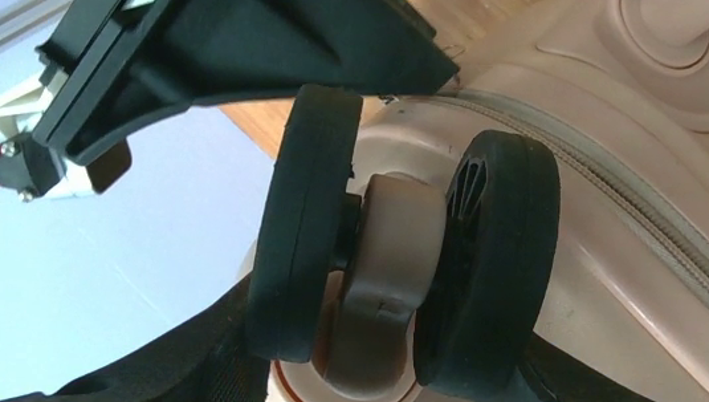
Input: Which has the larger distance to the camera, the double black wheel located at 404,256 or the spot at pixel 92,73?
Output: the spot at pixel 92,73
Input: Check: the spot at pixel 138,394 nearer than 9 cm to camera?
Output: Yes
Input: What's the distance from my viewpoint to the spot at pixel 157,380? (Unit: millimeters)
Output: 82 mm or so.
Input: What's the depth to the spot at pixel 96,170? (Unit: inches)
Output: 9.8 in from the camera.
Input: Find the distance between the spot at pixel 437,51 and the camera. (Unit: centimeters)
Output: 17.9 cm or so.
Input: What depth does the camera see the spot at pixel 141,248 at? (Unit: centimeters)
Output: That's 70.9 cm.
